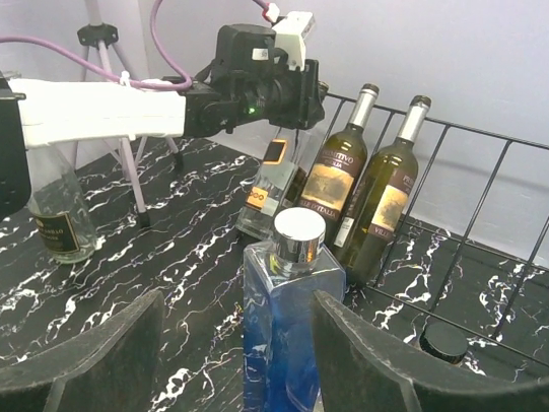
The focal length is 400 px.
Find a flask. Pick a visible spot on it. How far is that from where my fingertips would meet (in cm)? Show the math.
Where the fingertips would meet: pixel (236, 300), depth ≈ 14.9 cm
Flask: pixel (58, 207), depth ≈ 59.4 cm
Forward = object depth - fingertip depth = 59.4 - 14.9 = 44.5 cm
Right of the fingertips ≈ -27.1 cm
Down from the fingertips ≈ -8.0 cm
Straight-line distance = sqrt(forward^2 + right^2 + down^2) = sqrt(44.5^2 + (-27.1)^2 + (-8.0)^2) = 52.7 cm
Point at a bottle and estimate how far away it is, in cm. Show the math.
Location: (368, 223)
Edge pixels: (361, 178), (407, 198)
Span in pixels = sqrt((407 - 361)^2 + (198 - 178)^2) = 50 px
Actual span ≈ 7.3 cm
Distance = focal length * actual span / span in pixels = 400 * 7.3 / 50 = 58.4 cm
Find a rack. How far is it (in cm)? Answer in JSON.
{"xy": [522, 354], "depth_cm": 53.9}
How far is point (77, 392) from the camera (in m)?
0.071
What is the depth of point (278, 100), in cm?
55.1
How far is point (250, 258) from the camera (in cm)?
29.2
